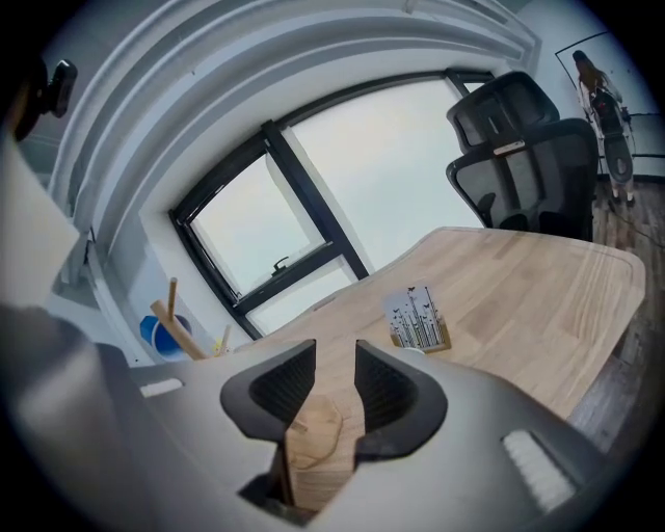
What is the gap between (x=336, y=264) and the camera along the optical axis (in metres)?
1.014

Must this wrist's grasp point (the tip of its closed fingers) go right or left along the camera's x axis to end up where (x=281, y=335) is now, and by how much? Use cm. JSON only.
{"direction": "left", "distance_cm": 24.2}

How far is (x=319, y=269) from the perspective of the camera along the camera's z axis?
1.015 meters

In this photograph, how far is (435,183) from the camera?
919 mm

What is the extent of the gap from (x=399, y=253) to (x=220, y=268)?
1.283 meters

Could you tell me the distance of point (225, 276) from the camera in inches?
40.15

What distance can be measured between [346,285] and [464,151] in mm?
949

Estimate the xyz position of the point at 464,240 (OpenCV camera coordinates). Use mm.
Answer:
(470, -82, 471)

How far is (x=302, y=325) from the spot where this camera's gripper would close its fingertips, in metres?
0.585

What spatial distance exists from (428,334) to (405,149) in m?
1.133

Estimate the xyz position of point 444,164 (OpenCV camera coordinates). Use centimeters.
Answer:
(78.9, -71.5, 88.9)

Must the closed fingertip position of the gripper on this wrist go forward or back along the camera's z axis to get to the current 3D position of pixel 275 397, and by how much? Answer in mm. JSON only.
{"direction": "back", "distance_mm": 49}

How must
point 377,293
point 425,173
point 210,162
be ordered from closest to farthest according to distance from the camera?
point 377,293 < point 210,162 < point 425,173

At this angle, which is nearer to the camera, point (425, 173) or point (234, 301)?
point (425, 173)

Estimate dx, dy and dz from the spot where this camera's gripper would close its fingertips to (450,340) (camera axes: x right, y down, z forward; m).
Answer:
(0.214, 0.085, 0.121)

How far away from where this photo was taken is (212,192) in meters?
0.830

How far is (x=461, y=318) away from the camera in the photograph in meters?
0.258

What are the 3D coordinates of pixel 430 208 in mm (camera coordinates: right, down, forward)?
(661, -381, 957)

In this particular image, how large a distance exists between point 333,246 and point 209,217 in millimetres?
906

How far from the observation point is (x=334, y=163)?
882mm

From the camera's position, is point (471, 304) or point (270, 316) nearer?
point (471, 304)

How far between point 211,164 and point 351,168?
913 mm

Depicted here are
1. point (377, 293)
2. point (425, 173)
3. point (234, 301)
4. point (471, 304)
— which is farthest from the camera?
point (234, 301)

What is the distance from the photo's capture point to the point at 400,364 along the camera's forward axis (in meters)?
0.066

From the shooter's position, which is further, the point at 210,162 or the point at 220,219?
the point at 220,219

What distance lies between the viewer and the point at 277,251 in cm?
102.0

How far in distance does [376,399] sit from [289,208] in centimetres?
102.9
